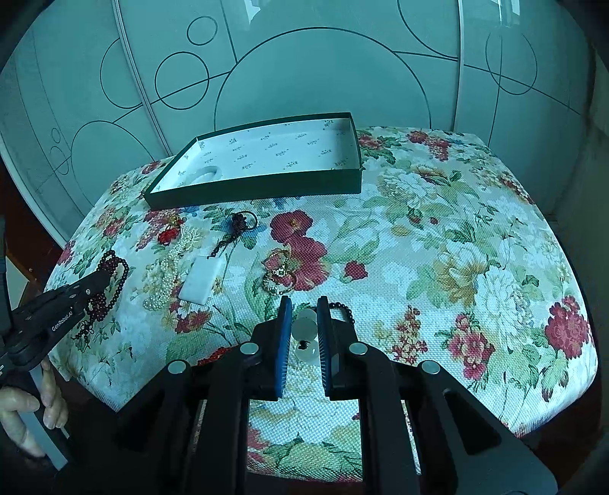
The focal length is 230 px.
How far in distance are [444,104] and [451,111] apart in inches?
1.01

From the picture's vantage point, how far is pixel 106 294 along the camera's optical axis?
0.757ft

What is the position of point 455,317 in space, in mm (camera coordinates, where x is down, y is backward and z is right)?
(60, -161, 126)

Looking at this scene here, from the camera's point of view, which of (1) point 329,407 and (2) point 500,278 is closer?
(1) point 329,407

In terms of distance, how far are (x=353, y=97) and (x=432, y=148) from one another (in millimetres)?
195

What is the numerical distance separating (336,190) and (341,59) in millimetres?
303

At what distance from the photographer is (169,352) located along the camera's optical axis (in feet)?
0.574

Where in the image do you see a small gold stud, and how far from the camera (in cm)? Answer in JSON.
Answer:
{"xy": [293, 220], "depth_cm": 26.2}

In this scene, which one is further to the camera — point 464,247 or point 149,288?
point 149,288

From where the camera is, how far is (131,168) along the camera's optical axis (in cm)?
55.7

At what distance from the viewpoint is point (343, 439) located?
4.64 inches

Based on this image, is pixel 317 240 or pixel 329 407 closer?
pixel 329 407

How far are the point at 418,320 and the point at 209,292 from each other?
190 mm

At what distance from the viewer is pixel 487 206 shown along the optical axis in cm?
23.5

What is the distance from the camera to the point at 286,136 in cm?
41.8

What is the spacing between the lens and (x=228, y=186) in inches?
11.15

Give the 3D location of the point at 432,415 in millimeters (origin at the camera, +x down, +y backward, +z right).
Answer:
(49, -47, 37)

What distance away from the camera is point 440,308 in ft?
0.554

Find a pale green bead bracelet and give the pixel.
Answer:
(304, 329)
